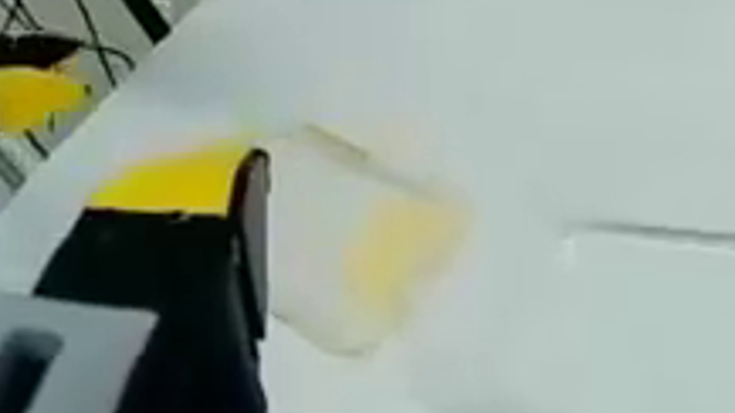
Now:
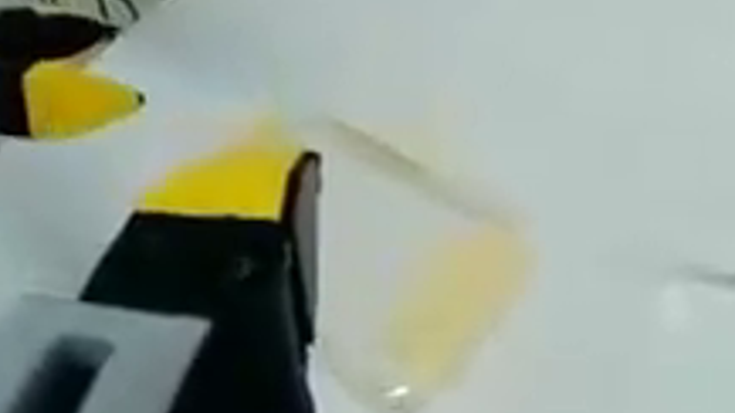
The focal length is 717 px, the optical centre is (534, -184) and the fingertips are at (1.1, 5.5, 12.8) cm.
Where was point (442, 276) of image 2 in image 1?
[389, 242]
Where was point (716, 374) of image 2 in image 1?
[641, 309]
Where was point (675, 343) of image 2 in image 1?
[603, 285]
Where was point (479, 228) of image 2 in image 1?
[419, 200]
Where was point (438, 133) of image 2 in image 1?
[390, 129]
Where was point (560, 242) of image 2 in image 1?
[494, 208]
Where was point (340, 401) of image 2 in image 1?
[300, 349]
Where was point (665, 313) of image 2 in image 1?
[591, 261]
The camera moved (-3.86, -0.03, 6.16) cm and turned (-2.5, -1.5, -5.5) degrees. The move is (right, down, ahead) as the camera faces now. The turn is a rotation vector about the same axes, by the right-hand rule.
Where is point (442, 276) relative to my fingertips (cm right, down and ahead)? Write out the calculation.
Match in image 1: (389, 242)
Lens distortion: large, but it mostly cancels out here
Without the rotation = (389, 242) rotated by (2.5, 1.5, 5.5) degrees = (374, 184)
Disparity in y = 184 - 276 = -92 px
Pixels from centre = 184 - (-184) = 368 px
Depth = (focal length · move down - pixels from centre · move ahead) / disparity = (717 · (-0.03) - 368 · 6.16) / (-92) = (-21.51 - 2266.88) / (-92) = -2288.39 / (-92) = 24.9 cm
Right of the camera ≈ -3.7 cm
Down from the camera ≈ 18.9 cm
From the fingertips = (right, down, depth) - fingertips = (-3.7, 18.9, 24.9) - (1.1, 5.5, 12.8) = (-4.8, 13.4, 12.1) cm
Is that point where the fingertips would close? no
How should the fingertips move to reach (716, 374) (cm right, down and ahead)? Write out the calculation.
Match in image 1: (641, 309)
Lens distortion: too large to triangulate
Depth by eye ≈ 18.1 cm
Right of the camera ≈ 6.1 cm
Down from the camera ≈ 18.8 cm
From the fingertips = (right, down, depth) - fingertips = (6.1, 18.8, 18.1) - (1.1, 5.5, 12.8) = (5.0, 13.3, 5.3) cm
Is that point where the fingertips would close? no
